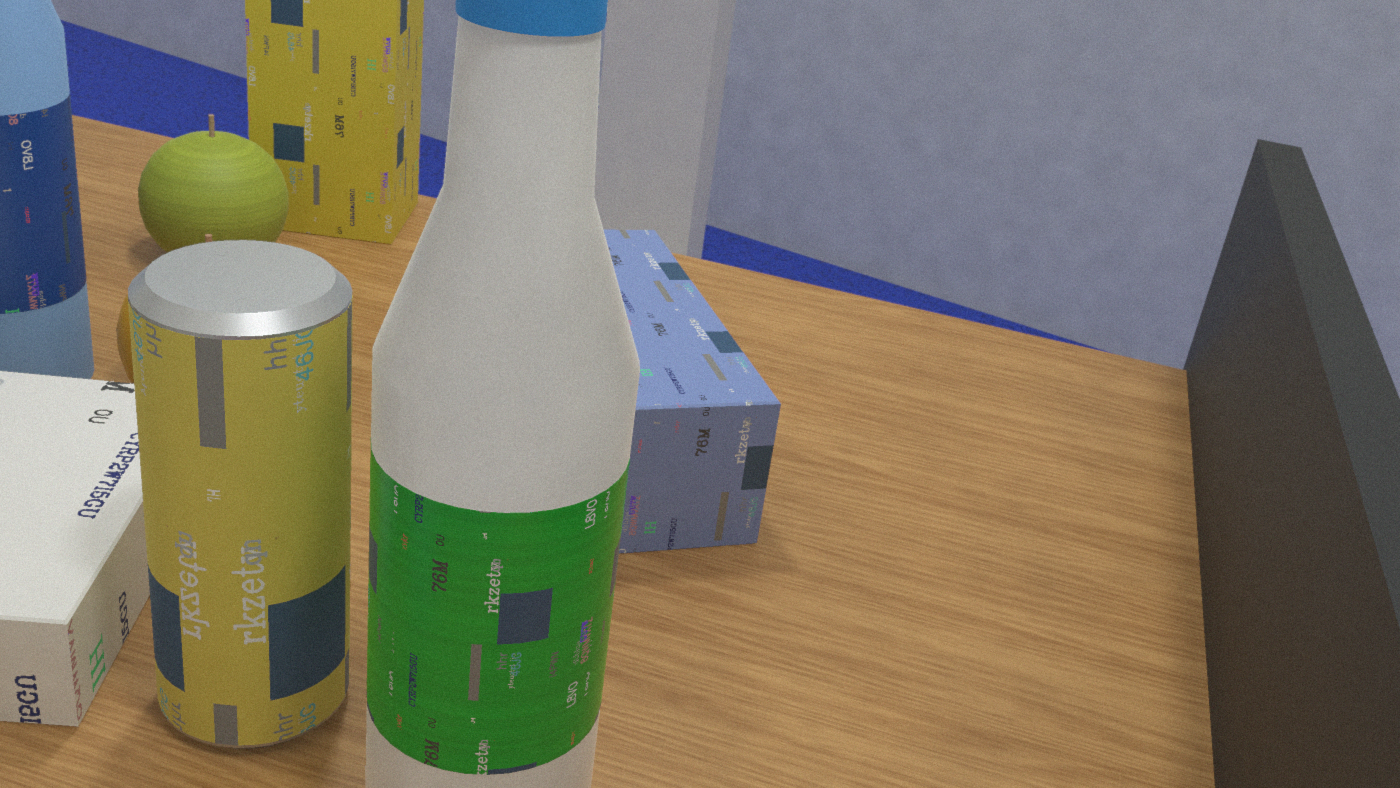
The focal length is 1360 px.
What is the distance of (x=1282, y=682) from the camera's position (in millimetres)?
370

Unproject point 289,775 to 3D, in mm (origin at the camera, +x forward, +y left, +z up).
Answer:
(373, 112, -105)

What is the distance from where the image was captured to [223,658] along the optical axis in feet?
1.18

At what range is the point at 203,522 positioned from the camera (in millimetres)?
340

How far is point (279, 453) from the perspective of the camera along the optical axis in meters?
0.34

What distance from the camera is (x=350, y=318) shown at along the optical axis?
344 mm

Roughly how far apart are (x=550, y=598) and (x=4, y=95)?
0.30 meters

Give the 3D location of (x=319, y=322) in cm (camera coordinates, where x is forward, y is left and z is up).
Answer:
(32.9, 9.2, 1.7)

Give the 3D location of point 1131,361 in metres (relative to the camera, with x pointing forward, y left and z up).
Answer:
(0.695, -0.220, 0.017)

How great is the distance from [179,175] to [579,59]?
410 millimetres

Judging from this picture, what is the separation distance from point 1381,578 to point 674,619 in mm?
222

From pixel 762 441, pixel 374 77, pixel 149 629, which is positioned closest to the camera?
pixel 149 629

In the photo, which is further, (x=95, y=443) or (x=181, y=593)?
(x=95, y=443)

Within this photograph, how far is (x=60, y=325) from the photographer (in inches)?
20.51

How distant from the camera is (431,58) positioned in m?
3.67

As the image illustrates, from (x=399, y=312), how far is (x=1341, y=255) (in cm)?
37.5

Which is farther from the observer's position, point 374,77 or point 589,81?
point 374,77

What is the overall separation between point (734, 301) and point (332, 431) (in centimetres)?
37.4

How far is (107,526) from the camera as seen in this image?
15.80 inches

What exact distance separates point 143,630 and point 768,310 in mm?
363

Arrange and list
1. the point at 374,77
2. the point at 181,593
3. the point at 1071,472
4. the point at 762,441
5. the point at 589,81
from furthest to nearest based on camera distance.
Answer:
the point at 374,77 > the point at 1071,472 > the point at 762,441 > the point at 181,593 > the point at 589,81

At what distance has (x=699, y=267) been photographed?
2.409 ft

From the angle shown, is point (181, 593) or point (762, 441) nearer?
point (181, 593)
